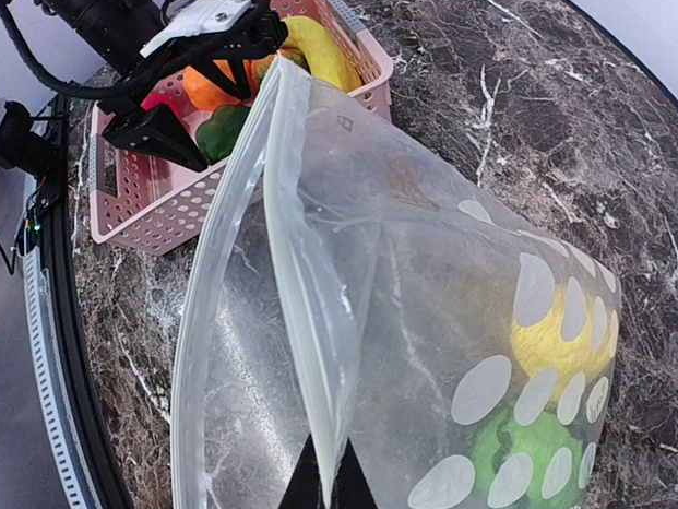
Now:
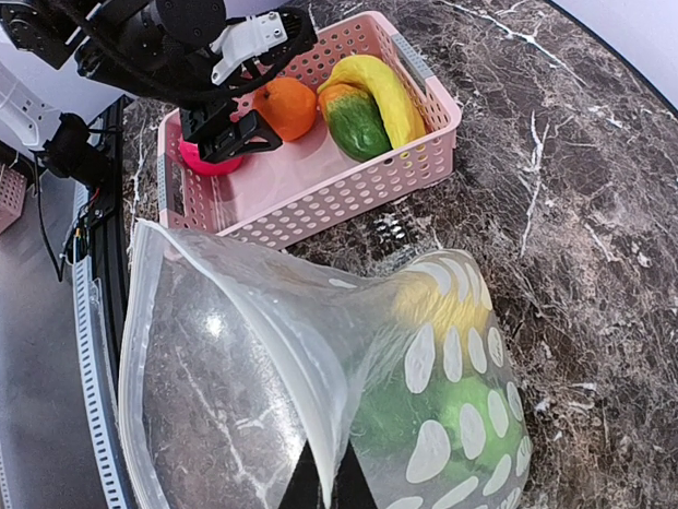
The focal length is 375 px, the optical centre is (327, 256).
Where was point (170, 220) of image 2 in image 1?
[100, 200]
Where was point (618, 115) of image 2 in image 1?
[578, 68]
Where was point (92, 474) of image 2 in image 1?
[51, 470]
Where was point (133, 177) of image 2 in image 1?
[78, 162]
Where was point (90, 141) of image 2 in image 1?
[35, 130]
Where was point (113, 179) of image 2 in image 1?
[58, 166]
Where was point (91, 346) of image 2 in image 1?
[42, 338]
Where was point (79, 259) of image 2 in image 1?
[29, 250]
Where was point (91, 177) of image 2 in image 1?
[37, 166]
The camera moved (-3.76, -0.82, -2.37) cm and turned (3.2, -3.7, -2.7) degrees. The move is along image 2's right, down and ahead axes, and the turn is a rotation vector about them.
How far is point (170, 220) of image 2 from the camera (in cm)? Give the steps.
In image 1: (100, 200)
Lens distortion: too large to triangulate
Depth ≈ 35.2 cm
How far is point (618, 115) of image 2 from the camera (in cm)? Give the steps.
In image 1: (578, 68)
Lens distortion: too large to triangulate
Depth ≈ 30.8 cm
